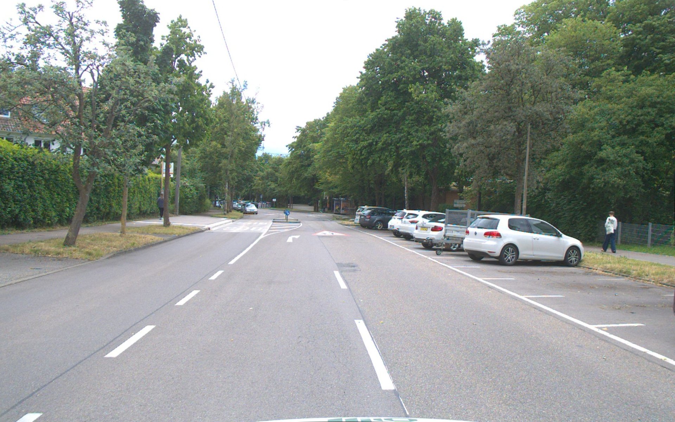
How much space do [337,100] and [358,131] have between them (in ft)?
84.3

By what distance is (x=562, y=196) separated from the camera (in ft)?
105

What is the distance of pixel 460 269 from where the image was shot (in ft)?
49.3

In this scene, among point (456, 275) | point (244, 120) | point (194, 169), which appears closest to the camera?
point (456, 275)

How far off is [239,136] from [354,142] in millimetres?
20236

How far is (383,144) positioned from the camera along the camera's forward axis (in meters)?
37.3

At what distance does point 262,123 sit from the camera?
2879 inches

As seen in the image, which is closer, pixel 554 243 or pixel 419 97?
pixel 554 243

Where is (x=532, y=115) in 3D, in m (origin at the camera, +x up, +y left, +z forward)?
(3.90, -8.48, 25.35)

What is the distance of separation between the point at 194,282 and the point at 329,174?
6694 cm

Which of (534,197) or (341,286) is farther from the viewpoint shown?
(534,197)

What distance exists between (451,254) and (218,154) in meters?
41.3

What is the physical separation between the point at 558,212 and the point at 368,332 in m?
29.3

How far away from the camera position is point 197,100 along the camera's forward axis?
27.4 metres

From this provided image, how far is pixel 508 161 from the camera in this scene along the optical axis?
2680cm

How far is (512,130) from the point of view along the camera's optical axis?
24.0 metres

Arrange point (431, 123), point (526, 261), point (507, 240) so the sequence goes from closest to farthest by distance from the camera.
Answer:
point (507, 240)
point (526, 261)
point (431, 123)

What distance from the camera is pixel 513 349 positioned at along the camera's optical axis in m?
6.35

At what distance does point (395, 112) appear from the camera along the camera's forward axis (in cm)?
4194

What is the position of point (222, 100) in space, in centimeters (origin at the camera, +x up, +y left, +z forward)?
(1109, 1313, 6181)

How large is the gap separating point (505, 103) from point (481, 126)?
1901 millimetres

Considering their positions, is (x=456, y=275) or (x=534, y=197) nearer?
(x=456, y=275)

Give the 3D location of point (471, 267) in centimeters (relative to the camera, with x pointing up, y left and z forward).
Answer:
(-158, -355, 1560)
